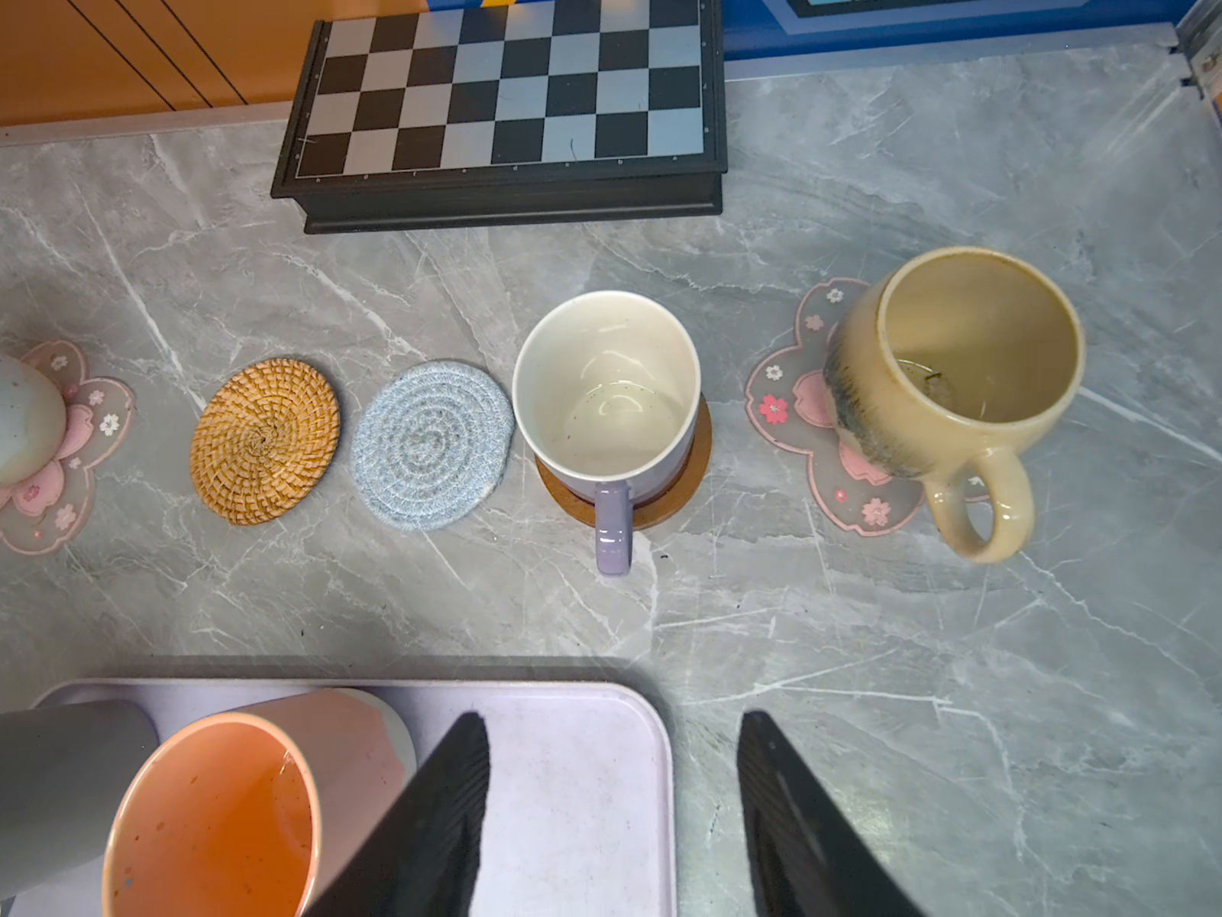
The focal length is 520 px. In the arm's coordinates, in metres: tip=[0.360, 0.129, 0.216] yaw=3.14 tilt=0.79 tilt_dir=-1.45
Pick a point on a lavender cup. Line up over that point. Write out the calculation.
Lavender cup: at (606, 390)
Going straight down, the gripper lands at: (652, 659)
Offset right in the picture: about -0.022 m
Offset up in the picture: about 0.144 m
Picture right, in the arm's axes = (cos(yaw), sin(yaw)) = (cos(3.14), sin(3.14)) = (-1.000, 0.002)
Picture up, in the arm's axes = (-sin(yaw), cos(yaw)) = (-0.002, -1.000)
Move = offset right * picture right + offset up * picture up = -0.022 * (-1.000, 0.002) + 0.144 * (-0.002, -1.000) = (0.022, -0.144) m
Target = tip + move = (0.360, 0.129) + (0.022, -0.144) = (0.382, -0.015) m
Distance to move = sqrt(0.022^2 + (-0.144)^2) = 0.146 m
Lined up before the move (within 0.02 m)? 0.146 >= 0.02, so no
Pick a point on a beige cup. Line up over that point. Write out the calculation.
Beige cup: at (952, 364)
Going straight down, the gripper lands at: (652, 659)
Offset right in the picture: about 0.177 m
Offset up in the picture: about 0.149 m
Picture right, in the arm's axes = (cos(yaw), sin(yaw)) = (cos(3.14), sin(3.14)) = (-1.000, 0.002)
Picture up, in the arm's axes = (-sin(yaw), cos(yaw)) = (-0.002, -1.000)
Move = offset right * picture right + offset up * picture up = 0.177 * (-1.000, 0.002) + 0.149 * (-0.002, -1.000) = (-0.177, -0.149) m
Target = tip + move = (0.360, 0.129) + (-0.177, -0.149) = (0.183, -0.020) m
Distance to move = sqrt((-0.177)^2 + (-0.149)^2) = 0.231 m
Lined up before the move (within 0.02 m)? 0.231 >= 0.02, so no
